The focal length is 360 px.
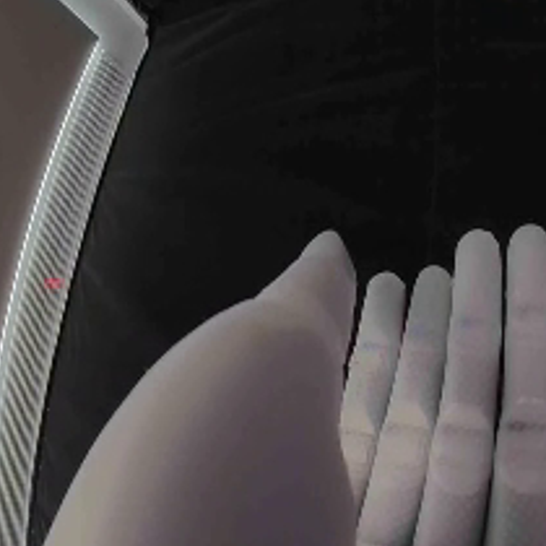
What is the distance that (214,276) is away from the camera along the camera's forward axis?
2.850 feet

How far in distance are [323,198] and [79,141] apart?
99.7 centimetres

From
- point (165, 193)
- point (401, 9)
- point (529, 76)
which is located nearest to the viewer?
point (529, 76)

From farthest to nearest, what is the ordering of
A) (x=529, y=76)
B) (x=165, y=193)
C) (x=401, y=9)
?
(x=165, y=193)
(x=401, y=9)
(x=529, y=76)

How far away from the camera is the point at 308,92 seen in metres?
0.888

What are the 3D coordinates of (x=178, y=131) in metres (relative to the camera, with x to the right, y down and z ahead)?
(-0.308, -0.381, 1.125)

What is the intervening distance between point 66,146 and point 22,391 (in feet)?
2.383

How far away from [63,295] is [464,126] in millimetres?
1309

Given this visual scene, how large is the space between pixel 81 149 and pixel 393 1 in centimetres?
112.6

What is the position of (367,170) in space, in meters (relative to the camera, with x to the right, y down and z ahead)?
(0.199, -0.179, 0.733)

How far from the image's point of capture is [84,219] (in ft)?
4.105

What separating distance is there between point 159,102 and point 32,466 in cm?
117.7

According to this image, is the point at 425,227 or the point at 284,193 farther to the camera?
the point at 284,193

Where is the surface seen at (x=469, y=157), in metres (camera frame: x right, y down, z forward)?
(0.381, -0.197, 0.629)

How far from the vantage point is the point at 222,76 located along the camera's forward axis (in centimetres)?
109.1

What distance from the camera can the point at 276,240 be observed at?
2.635ft

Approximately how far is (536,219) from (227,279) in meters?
0.666

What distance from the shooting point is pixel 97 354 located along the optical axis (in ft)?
3.318

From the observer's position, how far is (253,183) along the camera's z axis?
89.1 cm

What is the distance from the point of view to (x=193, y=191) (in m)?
1.000

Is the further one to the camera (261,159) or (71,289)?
(71,289)

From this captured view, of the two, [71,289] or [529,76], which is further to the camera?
[71,289]

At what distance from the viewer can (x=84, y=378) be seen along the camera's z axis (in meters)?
1.016
